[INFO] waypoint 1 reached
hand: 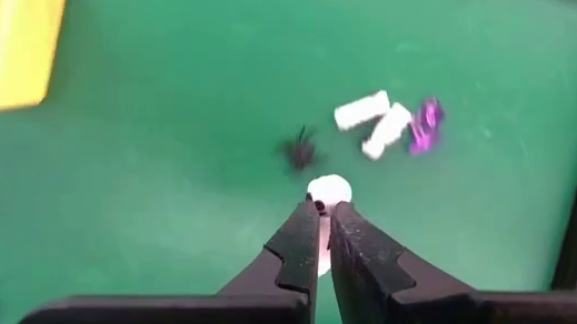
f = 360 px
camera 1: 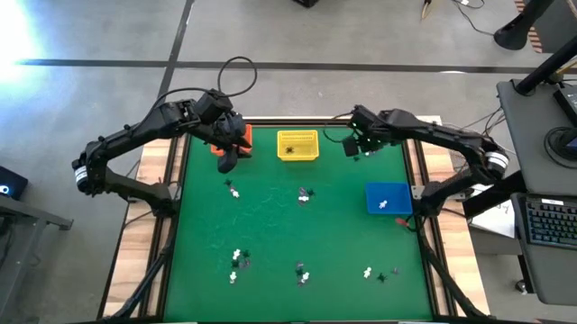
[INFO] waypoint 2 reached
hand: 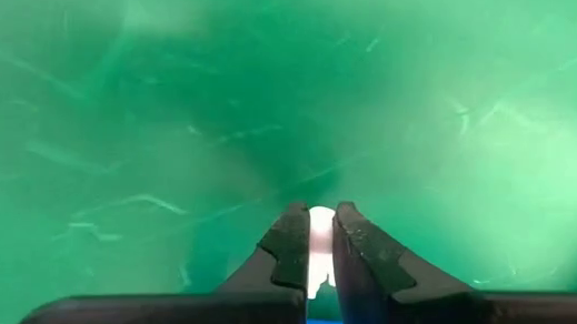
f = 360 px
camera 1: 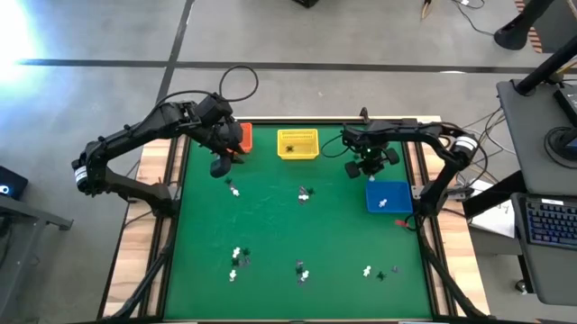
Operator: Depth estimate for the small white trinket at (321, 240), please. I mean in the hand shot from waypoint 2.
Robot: about 11.0 centimetres
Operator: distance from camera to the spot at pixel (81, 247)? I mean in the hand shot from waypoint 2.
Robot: about 11.9 centimetres
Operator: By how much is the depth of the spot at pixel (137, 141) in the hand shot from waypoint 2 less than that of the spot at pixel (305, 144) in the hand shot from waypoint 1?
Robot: 12.9 centimetres
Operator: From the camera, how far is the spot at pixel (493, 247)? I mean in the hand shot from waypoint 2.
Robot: about 14.1 centimetres
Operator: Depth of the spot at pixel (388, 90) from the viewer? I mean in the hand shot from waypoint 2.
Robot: about 10.2 centimetres
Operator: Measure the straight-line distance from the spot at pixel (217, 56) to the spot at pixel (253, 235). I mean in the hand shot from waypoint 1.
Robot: about 11.6 centimetres
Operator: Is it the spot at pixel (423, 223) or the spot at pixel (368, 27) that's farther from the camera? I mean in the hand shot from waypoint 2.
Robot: the spot at pixel (423, 223)
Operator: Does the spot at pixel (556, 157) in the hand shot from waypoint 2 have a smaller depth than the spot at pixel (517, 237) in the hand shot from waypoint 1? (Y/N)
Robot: Y
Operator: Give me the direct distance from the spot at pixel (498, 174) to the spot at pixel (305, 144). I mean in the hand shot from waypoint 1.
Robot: about 12.8 centimetres
